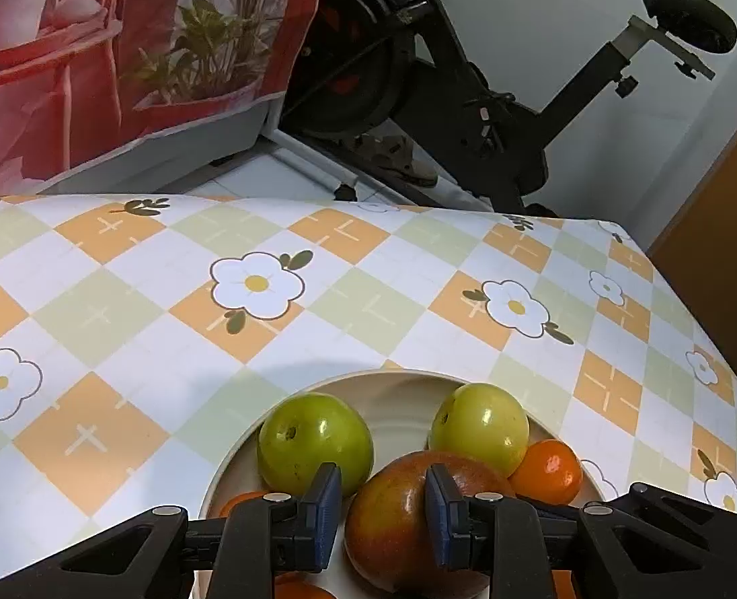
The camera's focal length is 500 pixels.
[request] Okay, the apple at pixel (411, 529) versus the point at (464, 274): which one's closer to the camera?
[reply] apple at pixel (411, 529)
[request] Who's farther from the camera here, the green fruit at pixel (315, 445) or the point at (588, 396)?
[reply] point at (588, 396)
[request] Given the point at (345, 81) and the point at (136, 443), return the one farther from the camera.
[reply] point at (345, 81)
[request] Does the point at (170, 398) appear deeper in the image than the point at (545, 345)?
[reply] No
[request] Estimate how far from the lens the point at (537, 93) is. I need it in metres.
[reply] 1.203
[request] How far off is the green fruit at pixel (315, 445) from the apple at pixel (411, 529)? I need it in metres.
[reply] 0.049
